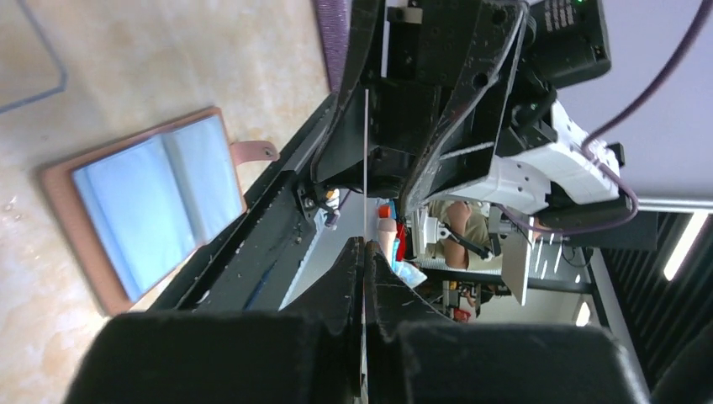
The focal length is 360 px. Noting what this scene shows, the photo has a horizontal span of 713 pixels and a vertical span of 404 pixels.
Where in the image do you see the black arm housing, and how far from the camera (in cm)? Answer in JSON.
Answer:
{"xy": [562, 18], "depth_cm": 24.9}

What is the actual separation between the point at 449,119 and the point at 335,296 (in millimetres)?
135

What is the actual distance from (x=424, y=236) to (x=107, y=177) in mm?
1402

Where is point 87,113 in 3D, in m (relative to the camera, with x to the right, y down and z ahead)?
(-0.165, -0.053, 0.215)

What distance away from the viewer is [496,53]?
0.188 m

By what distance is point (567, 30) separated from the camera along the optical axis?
0.250m

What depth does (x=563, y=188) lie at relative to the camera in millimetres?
492

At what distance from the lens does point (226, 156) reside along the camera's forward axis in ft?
1.063

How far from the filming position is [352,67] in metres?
0.225

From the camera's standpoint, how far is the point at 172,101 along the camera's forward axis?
0.910 feet

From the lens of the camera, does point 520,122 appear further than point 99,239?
Yes

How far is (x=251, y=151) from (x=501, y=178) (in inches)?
12.80

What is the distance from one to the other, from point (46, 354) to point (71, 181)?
97 millimetres

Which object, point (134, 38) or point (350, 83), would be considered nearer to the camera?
point (350, 83)

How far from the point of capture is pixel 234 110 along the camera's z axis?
0.352 meters

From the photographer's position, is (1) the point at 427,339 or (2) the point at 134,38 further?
(2) the point at 134,38

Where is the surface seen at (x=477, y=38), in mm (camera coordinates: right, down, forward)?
(61, -87, 192)

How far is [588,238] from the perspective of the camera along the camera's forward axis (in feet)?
3.179
